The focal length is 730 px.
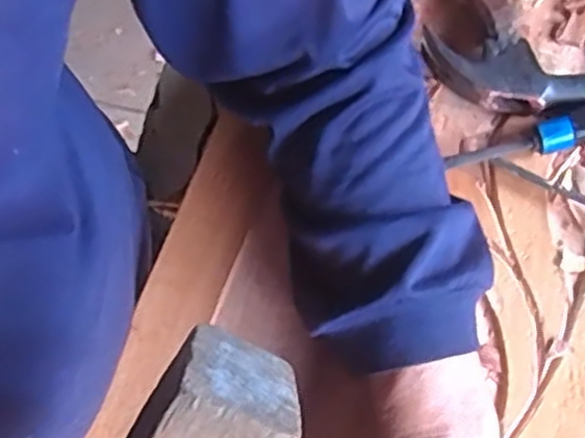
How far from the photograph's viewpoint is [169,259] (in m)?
0.452

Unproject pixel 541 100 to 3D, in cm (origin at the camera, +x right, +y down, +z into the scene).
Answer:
(15.6, -7.3, 44.6)

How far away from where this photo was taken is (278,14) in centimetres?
33.7

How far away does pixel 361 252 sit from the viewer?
0.363 metres

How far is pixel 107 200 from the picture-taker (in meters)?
0.410

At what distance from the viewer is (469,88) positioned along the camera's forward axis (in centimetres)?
46.1

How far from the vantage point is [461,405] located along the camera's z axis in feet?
1.135

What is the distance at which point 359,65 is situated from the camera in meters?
0.354

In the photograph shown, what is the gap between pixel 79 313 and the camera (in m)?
0.377

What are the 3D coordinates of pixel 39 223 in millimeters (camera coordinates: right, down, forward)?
(-109, 4, 342)

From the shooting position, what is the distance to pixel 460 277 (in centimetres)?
35.7
